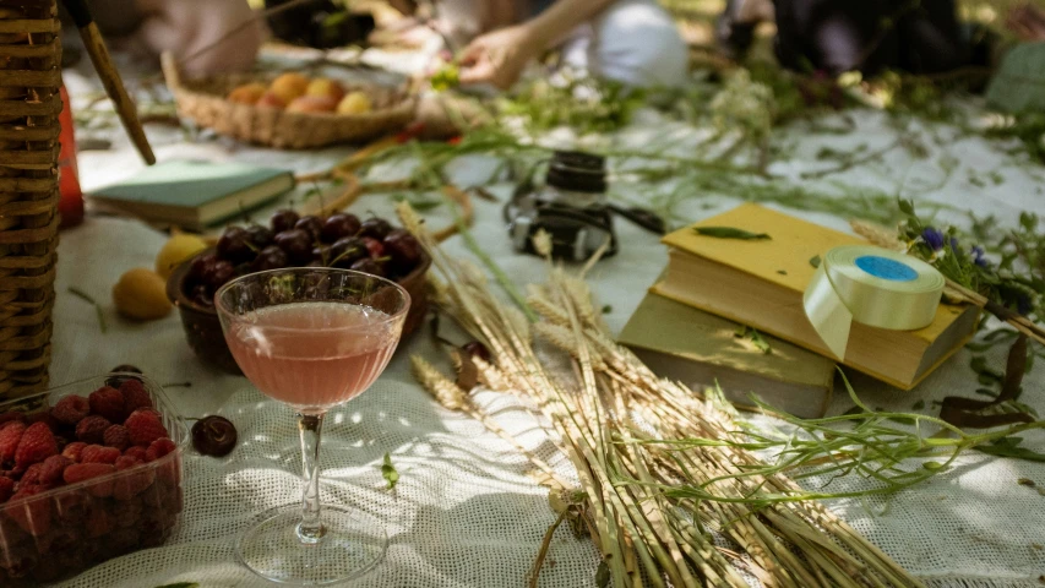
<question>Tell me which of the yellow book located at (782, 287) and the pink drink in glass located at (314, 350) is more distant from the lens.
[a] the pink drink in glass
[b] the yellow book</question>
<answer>[b]</answer>
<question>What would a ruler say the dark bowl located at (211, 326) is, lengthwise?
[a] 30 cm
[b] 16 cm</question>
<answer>[b]</answer>
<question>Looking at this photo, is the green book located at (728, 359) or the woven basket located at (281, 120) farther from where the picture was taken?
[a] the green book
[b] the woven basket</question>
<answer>[b]</answer>
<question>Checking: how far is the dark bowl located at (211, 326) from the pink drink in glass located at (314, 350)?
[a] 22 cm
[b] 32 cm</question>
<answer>[a]</answer>
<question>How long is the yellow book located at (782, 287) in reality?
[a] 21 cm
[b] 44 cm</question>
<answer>[a]</answer>
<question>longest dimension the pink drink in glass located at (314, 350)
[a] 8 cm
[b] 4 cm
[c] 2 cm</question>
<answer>[a]</answer>
